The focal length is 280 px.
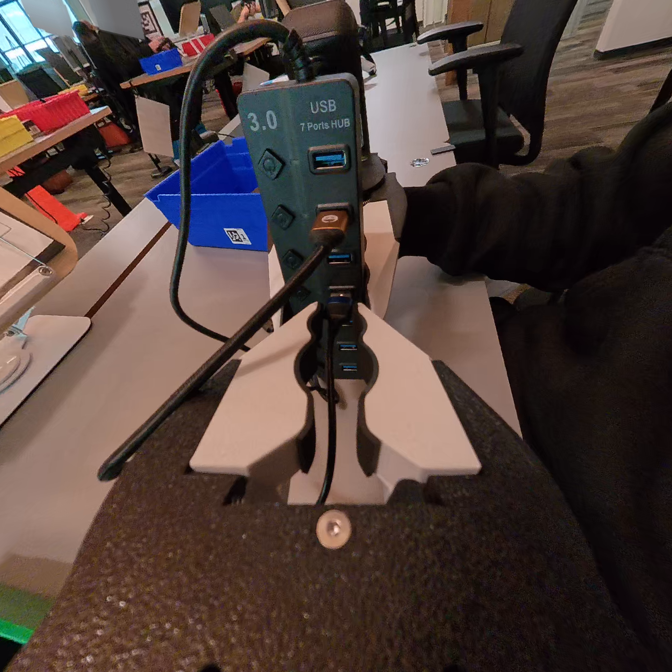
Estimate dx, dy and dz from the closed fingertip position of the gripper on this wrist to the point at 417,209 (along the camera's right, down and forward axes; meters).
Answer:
(0.087, -0.121, 0.148)

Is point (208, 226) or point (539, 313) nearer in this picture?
point (539, 313)

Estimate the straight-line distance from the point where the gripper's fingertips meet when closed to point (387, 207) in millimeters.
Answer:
94

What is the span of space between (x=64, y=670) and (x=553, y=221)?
1.333 ft

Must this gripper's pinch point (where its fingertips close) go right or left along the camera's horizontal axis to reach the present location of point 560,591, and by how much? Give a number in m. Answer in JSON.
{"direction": "right", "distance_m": 0.036}

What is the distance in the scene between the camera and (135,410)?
1.056 ft

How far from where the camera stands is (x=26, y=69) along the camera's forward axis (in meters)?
4.25

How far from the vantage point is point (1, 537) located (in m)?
0.26

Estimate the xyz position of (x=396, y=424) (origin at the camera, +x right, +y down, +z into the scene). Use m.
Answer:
(0.016, 0.023, 0.074)

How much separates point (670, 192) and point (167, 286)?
615 millimetres

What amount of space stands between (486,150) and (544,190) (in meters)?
0.90

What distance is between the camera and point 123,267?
1.758ft

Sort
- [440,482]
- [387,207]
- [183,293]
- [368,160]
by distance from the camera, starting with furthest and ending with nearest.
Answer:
1. [183,293]
2. [368,160]
3. [387,207]
4. [440,482]

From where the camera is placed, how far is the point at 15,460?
31.2 centimetres

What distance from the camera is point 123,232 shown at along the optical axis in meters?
0.64

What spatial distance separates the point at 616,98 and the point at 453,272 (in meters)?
3.21

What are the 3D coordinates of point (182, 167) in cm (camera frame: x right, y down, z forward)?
(-7.5, -8.2, 13.8)

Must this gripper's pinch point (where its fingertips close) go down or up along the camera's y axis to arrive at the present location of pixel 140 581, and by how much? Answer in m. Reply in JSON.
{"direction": "down", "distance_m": 0.053}

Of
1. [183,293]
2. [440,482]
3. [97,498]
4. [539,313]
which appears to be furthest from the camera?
[183,293]

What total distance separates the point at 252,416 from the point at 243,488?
18 millimetres

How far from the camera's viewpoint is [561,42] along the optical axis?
316.7 cm

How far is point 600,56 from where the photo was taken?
268.0 cm

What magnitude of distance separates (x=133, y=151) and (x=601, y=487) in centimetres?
575.6

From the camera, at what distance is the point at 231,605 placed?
4.2 cm

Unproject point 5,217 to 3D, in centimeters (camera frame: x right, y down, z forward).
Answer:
(-40.8, -14.5, 34.7)

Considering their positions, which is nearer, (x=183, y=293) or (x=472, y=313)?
(x=472, y=313)

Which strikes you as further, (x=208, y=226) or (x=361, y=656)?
(x=208, y=226)
